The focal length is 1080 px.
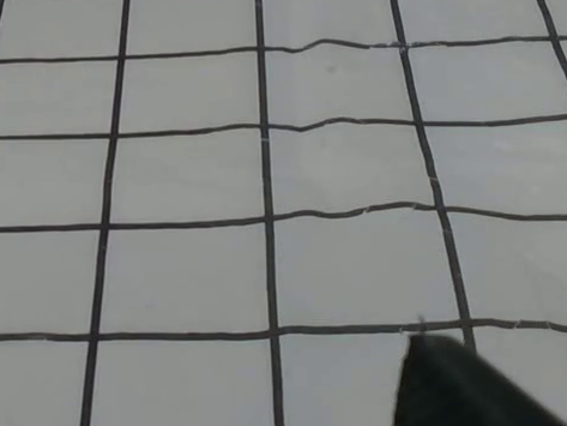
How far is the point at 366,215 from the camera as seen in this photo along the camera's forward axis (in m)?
0.318

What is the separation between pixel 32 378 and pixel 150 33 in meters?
0.146

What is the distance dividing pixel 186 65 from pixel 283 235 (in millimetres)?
83

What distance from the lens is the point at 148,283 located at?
0.984ft

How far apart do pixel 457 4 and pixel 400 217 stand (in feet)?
0.344

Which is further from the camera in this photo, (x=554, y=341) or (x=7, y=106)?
(x=7, y=106)

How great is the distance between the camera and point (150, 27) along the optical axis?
378 mm

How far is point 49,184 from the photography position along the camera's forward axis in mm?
326

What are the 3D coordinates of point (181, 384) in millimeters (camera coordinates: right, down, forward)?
(-26, 44, 278)

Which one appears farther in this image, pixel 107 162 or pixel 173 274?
pixel 107 162

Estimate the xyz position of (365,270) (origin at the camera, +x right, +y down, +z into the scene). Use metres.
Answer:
(0.022, 0.016, 0.304)

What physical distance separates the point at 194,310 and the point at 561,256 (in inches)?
3.94

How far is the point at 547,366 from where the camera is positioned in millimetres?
284

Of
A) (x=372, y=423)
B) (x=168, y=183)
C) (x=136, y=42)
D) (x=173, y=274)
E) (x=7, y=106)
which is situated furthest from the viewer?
(x=136, y=42)

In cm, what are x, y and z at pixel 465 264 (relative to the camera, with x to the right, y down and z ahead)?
(4.9, 1.4, 30.5)

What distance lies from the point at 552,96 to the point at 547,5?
0.157 ft

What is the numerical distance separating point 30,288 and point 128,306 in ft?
0.095

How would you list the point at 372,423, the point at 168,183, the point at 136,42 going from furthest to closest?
1. the point at 136,42
2. the point at 168,183
3. the point at 372,423

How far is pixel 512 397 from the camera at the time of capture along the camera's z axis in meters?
0.106

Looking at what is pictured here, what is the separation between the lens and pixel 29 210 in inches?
12.54

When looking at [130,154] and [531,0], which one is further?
[531,0]

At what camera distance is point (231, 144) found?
13.31 inches

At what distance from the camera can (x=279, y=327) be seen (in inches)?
11.42
